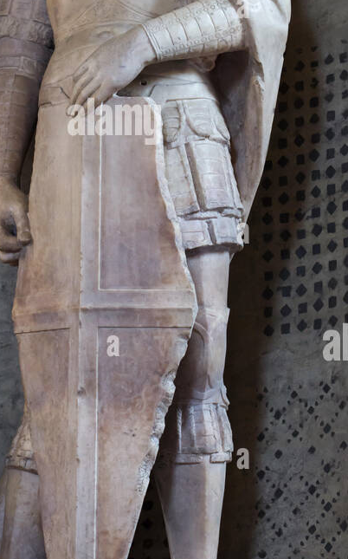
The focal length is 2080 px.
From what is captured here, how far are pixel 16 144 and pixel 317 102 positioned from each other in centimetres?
171

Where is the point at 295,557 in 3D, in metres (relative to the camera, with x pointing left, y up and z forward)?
(-0.54, -1.24, 9.40)

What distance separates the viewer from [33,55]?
8.64 m

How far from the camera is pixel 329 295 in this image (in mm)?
9442

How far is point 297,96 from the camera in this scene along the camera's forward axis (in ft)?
31.8

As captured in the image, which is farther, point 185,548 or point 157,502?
point 157,502

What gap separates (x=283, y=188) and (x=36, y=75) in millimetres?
1574

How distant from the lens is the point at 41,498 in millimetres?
7912

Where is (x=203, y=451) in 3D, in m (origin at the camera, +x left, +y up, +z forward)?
(-0.11, -0.67, 8.17)

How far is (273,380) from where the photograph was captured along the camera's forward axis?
9621mm

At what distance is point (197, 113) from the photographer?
8224 mm

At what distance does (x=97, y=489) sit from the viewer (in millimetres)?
7727

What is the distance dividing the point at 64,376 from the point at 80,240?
51 centimetres

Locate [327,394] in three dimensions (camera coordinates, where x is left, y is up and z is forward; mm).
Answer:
(-689, -516, 9388)

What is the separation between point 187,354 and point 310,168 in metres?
1.76

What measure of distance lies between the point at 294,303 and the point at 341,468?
2.70ft

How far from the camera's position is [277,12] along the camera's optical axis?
8.34 metres

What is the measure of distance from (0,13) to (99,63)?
2.87ft

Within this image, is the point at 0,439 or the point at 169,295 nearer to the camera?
the point at 169,295

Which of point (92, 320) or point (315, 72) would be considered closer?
point (92, 320)

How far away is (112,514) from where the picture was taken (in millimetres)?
7718
